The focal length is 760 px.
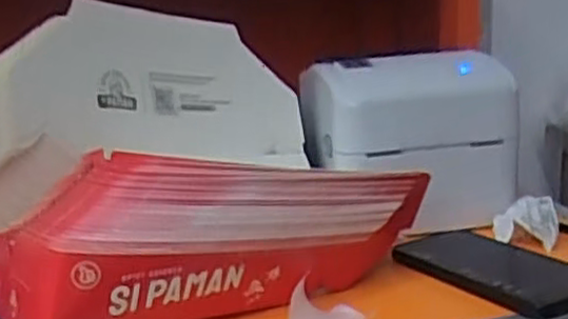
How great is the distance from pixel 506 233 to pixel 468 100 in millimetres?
127

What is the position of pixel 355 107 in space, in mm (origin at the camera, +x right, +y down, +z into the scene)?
(63, -45, 678)

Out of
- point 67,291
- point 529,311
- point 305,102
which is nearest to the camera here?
point 67,291

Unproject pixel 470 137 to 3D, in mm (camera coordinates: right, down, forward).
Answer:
(169, -19, 694)

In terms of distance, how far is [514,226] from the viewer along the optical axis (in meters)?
0.655

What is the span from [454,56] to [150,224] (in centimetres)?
40.4

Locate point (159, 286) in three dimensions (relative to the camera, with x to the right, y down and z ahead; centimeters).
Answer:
(-7.9, 8.1, 47.2)

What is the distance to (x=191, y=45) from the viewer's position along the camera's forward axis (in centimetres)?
67.0

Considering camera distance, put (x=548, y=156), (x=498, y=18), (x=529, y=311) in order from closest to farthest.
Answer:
(x=529, y=311) → (x=498, y=18) → (x=548, y=156)

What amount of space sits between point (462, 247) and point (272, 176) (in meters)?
0.212

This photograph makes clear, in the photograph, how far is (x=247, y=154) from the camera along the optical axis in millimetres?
729

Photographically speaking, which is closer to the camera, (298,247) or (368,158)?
(298,247)

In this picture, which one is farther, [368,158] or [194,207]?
[368,158]

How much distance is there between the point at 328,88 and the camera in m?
0.733

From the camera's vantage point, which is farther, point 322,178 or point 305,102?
point 305,102

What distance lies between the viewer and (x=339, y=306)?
0.534 meters

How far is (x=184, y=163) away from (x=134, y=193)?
0.038 metres

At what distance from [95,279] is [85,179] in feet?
0.277

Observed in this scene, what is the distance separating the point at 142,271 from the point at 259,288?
0.095m

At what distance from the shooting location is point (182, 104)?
2.175 feet

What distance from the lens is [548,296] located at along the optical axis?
518 mm

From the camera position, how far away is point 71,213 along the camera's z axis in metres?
0.469

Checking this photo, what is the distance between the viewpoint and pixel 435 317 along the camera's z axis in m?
0.531
